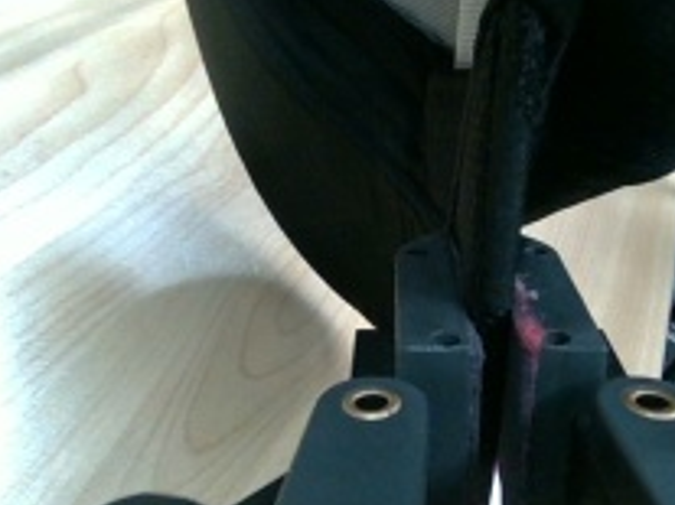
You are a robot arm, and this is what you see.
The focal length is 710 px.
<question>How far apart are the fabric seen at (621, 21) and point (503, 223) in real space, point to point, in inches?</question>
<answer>1.0</answer>
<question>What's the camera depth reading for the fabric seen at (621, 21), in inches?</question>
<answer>2.9</answer>
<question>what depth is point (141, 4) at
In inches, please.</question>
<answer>13.0</answer>
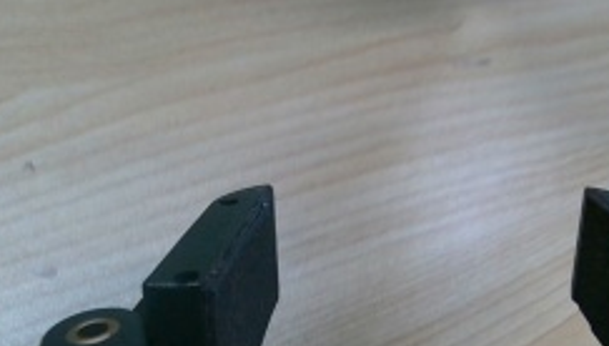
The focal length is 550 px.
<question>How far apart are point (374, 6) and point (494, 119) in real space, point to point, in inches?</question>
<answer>2.6</answer>
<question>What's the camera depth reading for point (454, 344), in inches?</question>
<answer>5.4</answer>
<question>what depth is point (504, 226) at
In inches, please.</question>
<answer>6.4</answer>
